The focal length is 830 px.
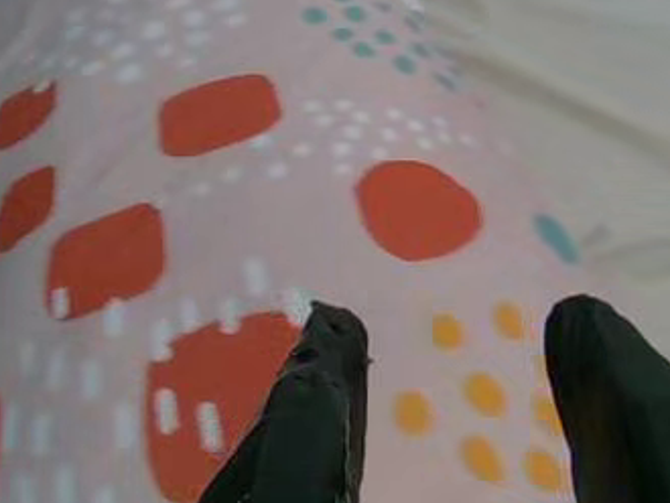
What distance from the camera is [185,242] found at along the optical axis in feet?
1.075

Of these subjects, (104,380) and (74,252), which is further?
(74,252)

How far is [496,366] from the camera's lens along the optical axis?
0.286m

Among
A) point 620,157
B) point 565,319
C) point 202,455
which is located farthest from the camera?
point 620,157

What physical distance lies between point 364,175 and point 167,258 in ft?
0.286

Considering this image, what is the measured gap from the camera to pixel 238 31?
43.5cm

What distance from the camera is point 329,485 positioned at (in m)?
0.071

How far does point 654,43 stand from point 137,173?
427 mm

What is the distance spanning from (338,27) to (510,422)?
9.76 inches

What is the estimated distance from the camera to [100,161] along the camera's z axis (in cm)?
38.0

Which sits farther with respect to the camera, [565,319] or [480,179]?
[480,179]

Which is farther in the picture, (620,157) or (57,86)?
(620,157)

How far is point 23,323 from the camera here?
32.7 cm

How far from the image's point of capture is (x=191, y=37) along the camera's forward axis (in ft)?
1.438

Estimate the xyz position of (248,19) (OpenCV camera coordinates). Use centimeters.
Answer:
(-4.5, -12.2, 44.2)

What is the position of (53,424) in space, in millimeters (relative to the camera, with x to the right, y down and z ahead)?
(-96, 60, 287)

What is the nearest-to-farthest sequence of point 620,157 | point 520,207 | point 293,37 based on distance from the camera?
point 520,207 → point 293,37 → point 620,157

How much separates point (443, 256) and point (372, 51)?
0.150 m

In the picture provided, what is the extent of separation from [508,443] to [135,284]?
0.150 meters

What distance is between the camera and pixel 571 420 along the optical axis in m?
0.097

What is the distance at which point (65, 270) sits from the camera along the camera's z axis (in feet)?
1.103

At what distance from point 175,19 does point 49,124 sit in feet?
0.304

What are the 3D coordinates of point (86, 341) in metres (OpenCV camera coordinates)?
(-0.090, 0.033, 0.305)
